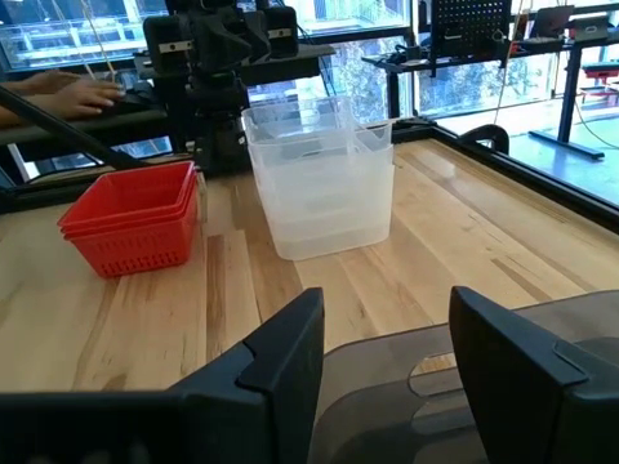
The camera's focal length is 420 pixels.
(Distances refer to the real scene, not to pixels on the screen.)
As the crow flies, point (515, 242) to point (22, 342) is forty-four centimetres.
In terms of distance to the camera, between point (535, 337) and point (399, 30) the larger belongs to point (399, 30).
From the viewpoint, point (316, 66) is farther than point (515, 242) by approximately sixty-one centimetres.
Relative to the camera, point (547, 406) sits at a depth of six centimetres.
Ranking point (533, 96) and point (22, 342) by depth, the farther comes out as point (533, 96).
